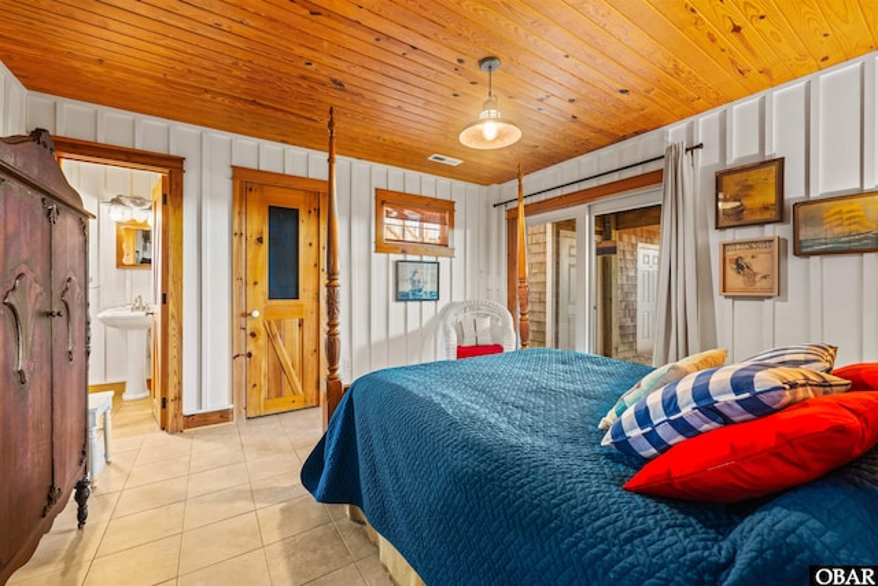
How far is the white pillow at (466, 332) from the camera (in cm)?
428.9
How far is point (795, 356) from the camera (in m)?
1.157
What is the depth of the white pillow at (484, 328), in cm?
429.3
